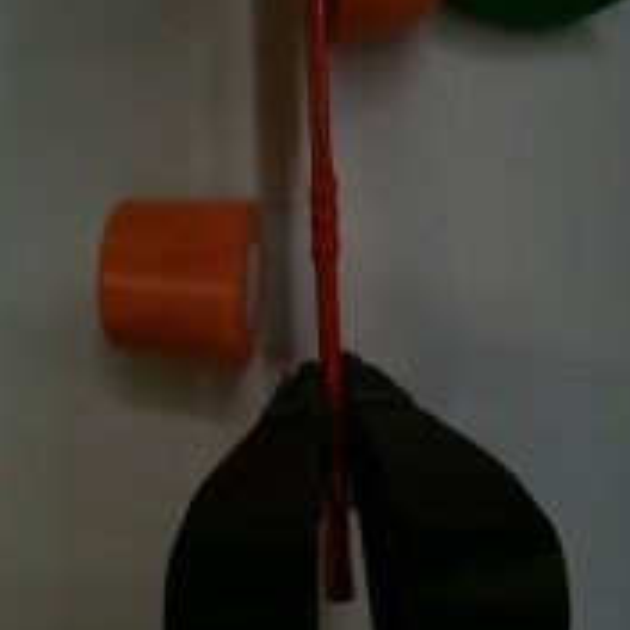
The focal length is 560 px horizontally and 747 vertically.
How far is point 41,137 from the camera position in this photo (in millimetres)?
167

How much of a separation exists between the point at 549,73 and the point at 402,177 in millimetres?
49

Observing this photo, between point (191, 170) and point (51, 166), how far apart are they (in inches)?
1.66

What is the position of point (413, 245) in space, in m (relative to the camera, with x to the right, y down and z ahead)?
(0.029, -0.015, 0.167)

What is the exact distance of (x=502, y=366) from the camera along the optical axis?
172 mm

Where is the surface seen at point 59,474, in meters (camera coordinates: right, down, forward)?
(-0.077, 0.036, 0.167)

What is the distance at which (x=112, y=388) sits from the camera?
16.7 centimetres

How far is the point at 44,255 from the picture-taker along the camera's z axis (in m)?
0.167

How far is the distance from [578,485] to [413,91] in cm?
10.2

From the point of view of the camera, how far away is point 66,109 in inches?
6.55

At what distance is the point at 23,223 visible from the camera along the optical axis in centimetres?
16.7

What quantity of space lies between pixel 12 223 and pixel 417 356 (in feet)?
0.412

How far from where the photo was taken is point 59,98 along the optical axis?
0.166 metres

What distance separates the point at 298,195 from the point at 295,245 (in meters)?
0.011

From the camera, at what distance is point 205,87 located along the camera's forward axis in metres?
0.166

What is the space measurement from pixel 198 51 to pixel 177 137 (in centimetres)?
2.0

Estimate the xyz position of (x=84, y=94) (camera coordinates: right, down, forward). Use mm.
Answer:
(-69, -49, 166)

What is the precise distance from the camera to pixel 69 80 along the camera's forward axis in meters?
0.166
